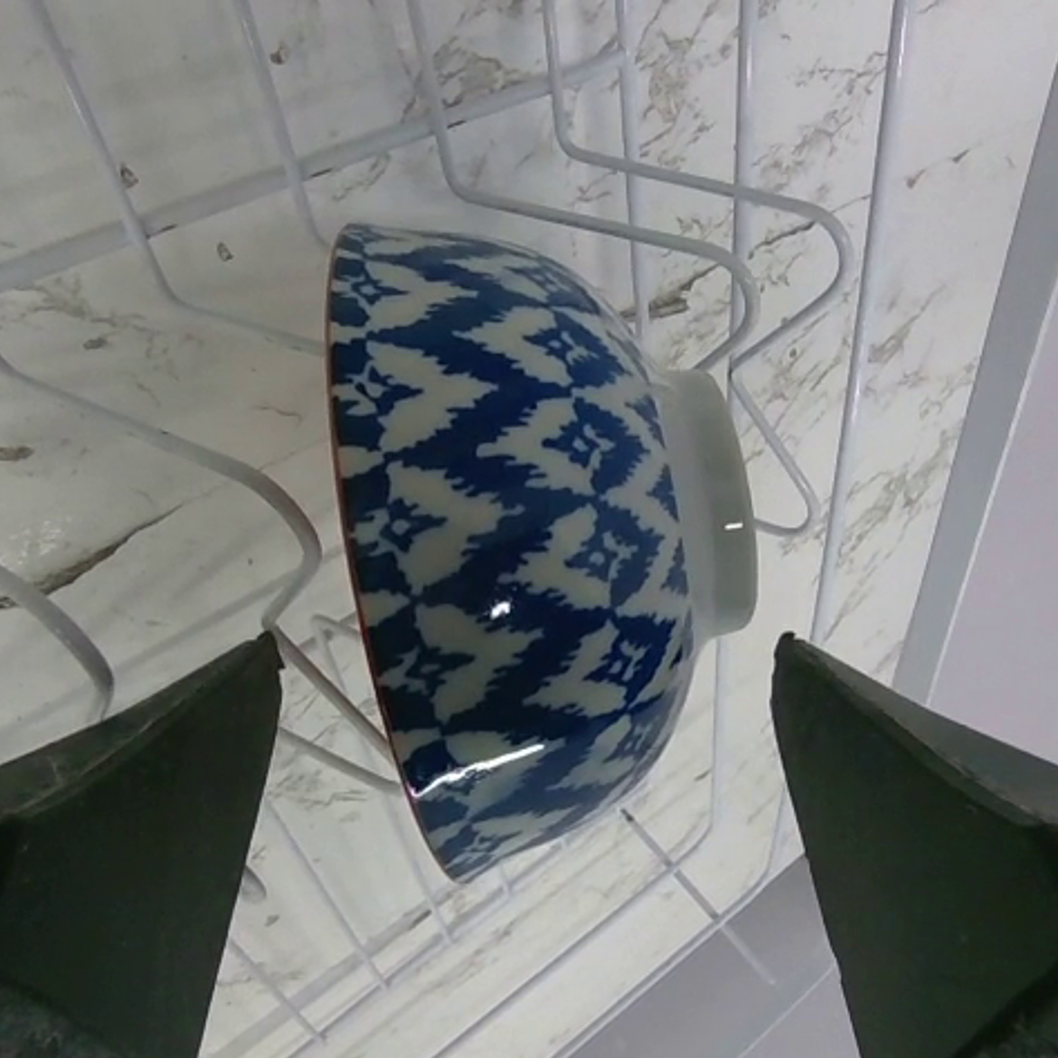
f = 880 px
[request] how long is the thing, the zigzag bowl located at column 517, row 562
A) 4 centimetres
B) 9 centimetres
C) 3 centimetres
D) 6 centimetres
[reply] B
